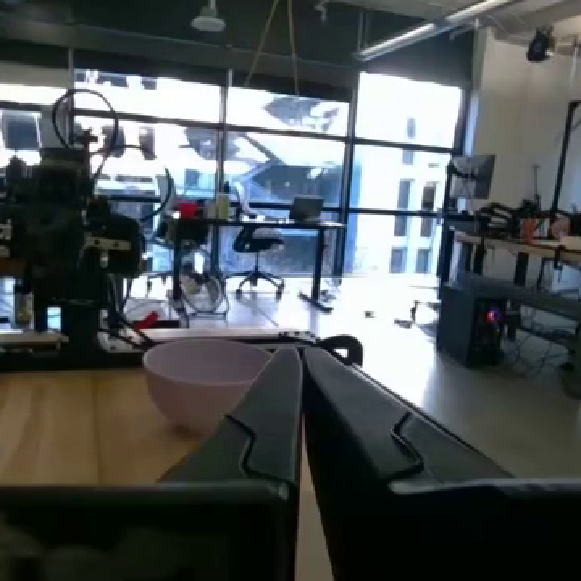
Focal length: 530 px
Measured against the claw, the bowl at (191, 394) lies left.
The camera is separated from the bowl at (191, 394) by 52.4 cm.
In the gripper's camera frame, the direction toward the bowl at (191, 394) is down.
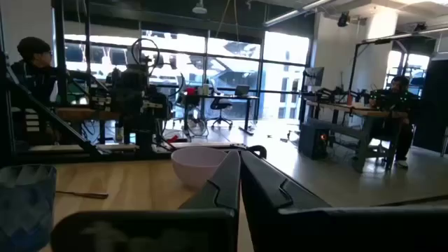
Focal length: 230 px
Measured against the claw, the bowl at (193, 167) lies left.
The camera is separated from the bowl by 51.8 cm.
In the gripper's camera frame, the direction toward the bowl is down.
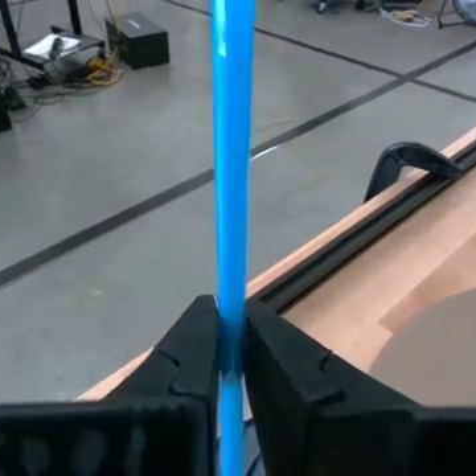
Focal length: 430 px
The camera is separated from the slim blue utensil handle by 7.7 cm.
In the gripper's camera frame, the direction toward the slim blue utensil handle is up.
